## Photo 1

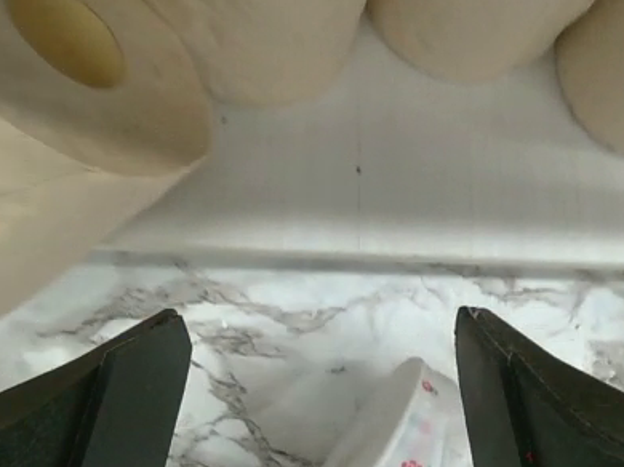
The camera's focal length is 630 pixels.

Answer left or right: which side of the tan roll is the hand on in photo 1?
right
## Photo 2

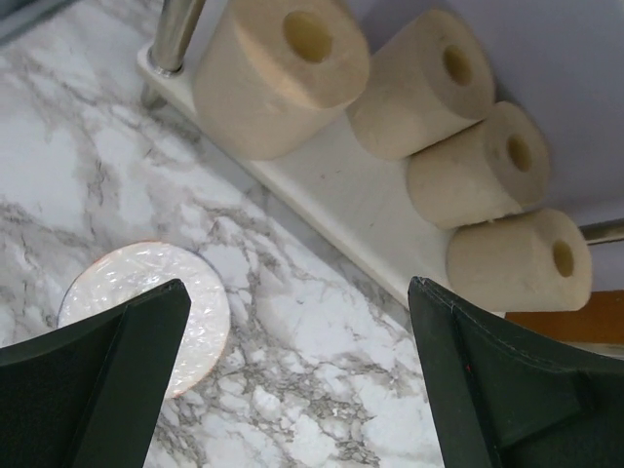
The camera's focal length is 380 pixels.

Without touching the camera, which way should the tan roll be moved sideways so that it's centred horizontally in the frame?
left
